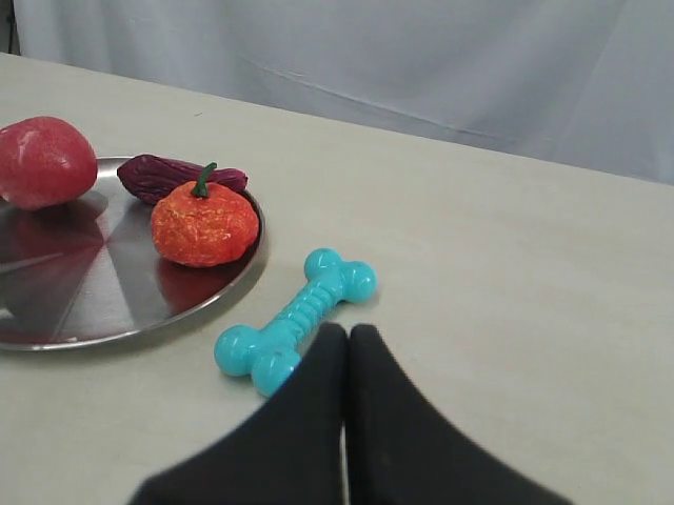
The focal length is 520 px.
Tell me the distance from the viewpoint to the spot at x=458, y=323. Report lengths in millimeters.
390 millimeters
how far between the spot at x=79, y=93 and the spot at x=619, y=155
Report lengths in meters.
0.920 meters
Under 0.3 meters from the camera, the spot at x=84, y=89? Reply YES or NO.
NO
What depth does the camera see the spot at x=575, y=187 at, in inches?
23.4 inches
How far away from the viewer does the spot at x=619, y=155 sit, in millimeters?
980 millimeters
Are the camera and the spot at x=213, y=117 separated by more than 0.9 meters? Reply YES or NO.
NO
